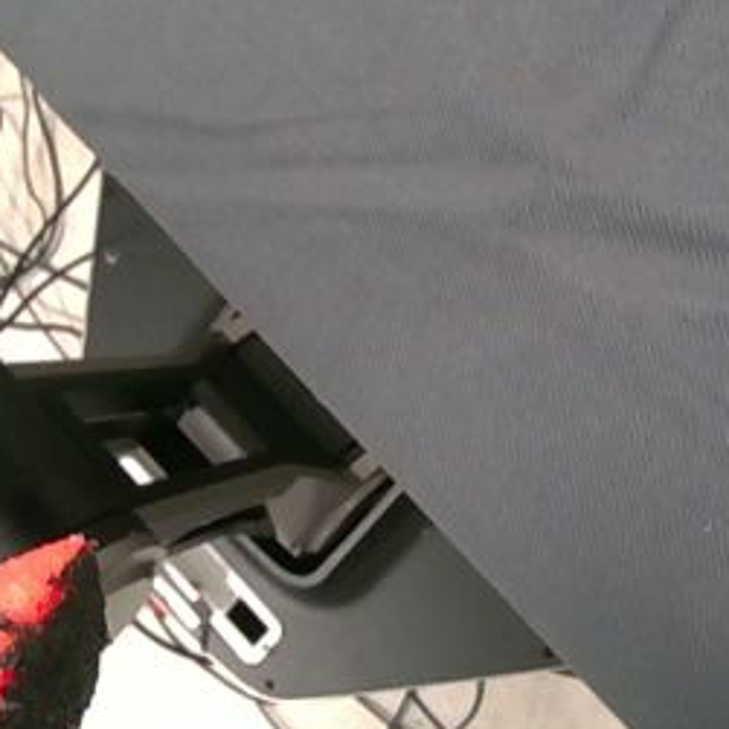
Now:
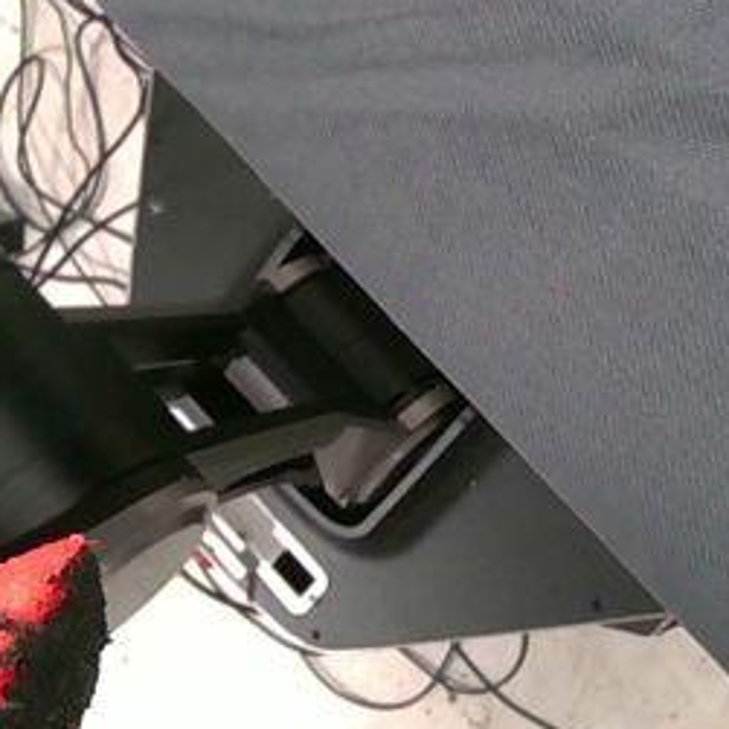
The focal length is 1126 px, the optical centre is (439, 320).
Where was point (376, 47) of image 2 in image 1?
[299, 146]
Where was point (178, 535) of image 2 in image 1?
[128, 590]
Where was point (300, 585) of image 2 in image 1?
[254, 634]
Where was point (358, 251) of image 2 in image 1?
[284, 334]
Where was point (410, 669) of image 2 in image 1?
[367, 717]
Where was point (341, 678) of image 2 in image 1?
[296, 727]
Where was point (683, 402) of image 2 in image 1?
[583, 477]
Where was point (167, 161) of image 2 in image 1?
[122, 212]
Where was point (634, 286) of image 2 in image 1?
[536, 370]
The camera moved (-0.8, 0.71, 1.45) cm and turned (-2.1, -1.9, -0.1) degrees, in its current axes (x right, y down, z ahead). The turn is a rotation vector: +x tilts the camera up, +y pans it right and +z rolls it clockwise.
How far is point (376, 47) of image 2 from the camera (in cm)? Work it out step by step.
In image 1: (299, 146)
Lens distortion: small
With the camera's turn undone = (299, 146) rotated by (2.1, 1.9, 0.1) degrees = (336, 104)
Parallax in y = 104 - 47 = 57 px
Pixels from centre = 104 - 320 = -216 px
Depth = (focal length * move down - pixels from centre * move ahead) / parallax = (1126 * 0.71 - (-216) * 1.45) / 57 = (799.46 - (-313.2)) / 57 = 1112.66 / 57 = 19.5 cm
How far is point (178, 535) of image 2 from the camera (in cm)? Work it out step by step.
In image 1: (128, 590)
Lens distortion: small
With the camera's turn undone = (128, 590) rotated by (2.1, 1.9, 0.1) degrees = (170, 544)
Parallax in y = 544 - 535 = 9 px, too small to triangulate
Depth by eye: about 52.1 cm
